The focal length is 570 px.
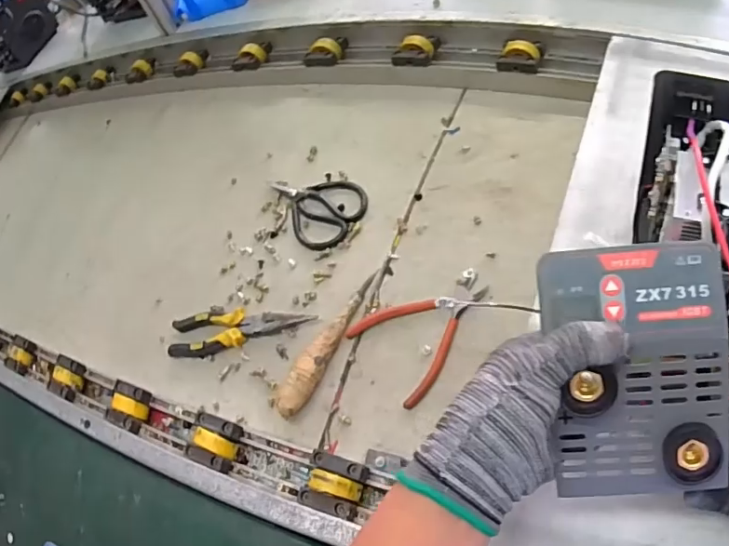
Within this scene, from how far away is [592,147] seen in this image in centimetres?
54.2

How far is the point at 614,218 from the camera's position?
0.502 m

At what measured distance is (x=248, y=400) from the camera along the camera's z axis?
24.03 inches

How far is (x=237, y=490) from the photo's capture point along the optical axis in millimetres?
477

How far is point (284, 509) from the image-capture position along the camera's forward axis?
1.472ft

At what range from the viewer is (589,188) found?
522mm

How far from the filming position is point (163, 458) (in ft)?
1.701

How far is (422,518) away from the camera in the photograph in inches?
11.56

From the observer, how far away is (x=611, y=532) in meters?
0.354
